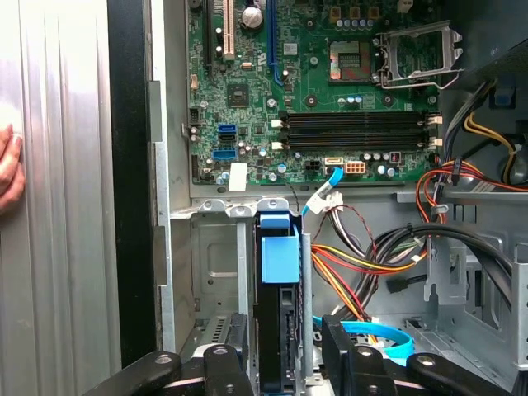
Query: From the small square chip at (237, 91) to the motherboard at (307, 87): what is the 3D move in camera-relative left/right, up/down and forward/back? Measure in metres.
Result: 0.068 to the right / 0.005 up / 0.002 forward
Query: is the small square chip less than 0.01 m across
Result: no
